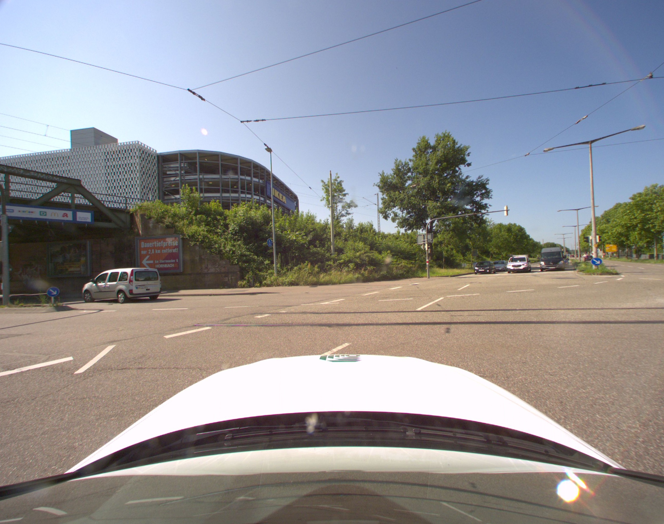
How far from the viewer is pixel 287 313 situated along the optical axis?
25.7ft

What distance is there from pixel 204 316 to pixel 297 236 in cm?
1354

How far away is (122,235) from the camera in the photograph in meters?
20.1

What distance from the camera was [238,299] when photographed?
12177 millimetres

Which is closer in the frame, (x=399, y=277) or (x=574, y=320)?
(x=574, y=320)

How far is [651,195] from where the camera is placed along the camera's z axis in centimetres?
4109

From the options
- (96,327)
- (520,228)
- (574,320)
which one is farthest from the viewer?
(520,228)

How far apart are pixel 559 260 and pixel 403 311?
91.7ft

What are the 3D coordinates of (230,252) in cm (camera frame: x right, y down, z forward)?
(-825, -59, 1927)

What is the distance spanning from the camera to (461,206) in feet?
132

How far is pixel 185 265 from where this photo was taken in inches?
744

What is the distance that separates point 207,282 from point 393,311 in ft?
51.7

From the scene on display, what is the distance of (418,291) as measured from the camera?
12448 millimetres

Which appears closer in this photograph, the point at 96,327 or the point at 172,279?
the point at 96,327

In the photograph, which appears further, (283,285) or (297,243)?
(297,243)

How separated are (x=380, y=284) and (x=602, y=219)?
97809mm

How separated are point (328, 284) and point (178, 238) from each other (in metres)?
11.8

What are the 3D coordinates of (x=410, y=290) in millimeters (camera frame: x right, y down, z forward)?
(3874, 1565, 13005)

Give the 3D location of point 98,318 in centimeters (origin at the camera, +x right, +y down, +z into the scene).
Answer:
(-818, 198, 854)

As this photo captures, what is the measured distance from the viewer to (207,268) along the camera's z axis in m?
18.7

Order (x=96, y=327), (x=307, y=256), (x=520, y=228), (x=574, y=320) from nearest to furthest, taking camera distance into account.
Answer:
1. (x=574, y=320)
2. (x=96, y=327)
3. (x=307, y=256)
4. (x=520, y=228)

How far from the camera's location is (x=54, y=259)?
20353 millimetres

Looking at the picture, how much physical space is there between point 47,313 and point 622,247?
4711 inches
